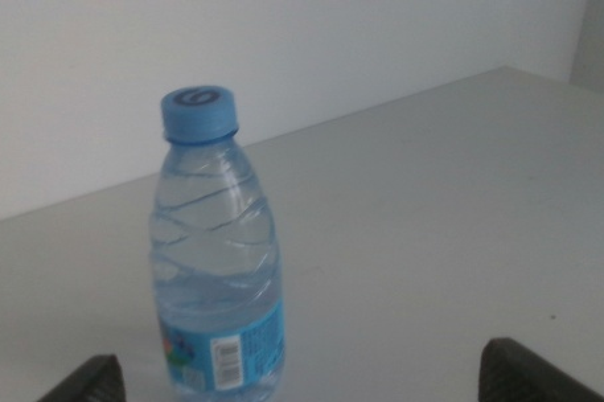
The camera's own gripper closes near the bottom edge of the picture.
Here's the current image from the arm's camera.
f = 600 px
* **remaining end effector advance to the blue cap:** 0.153 m
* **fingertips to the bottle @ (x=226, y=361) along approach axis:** 0.161 m
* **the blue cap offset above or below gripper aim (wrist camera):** 0.033 m up
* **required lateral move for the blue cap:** left
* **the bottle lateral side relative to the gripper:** left
